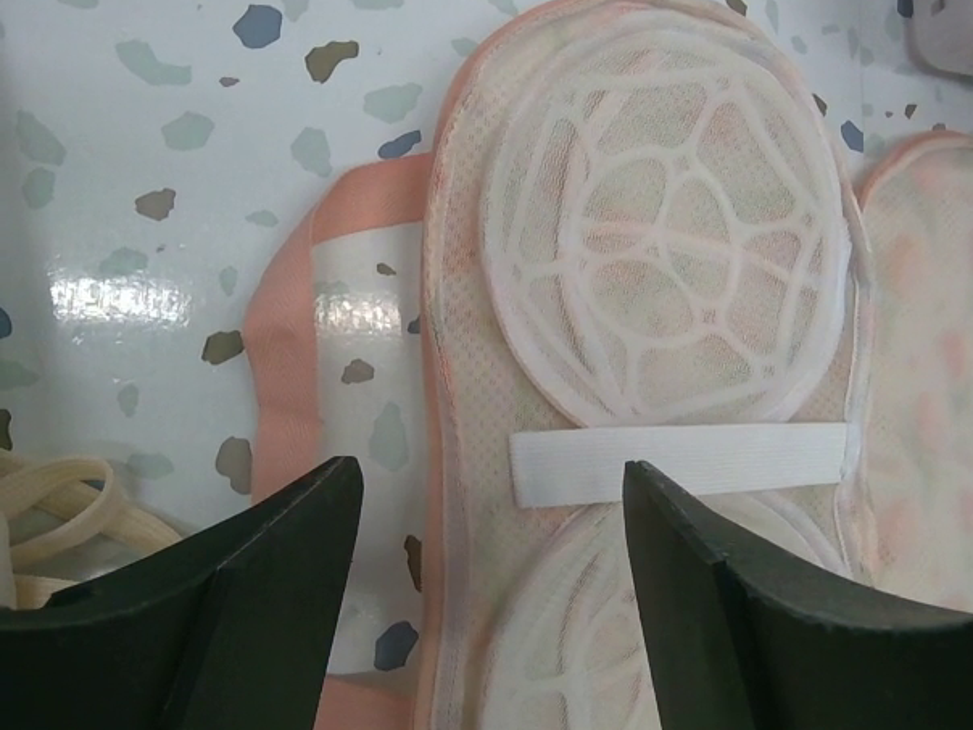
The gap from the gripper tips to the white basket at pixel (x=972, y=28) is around 28.9cm.
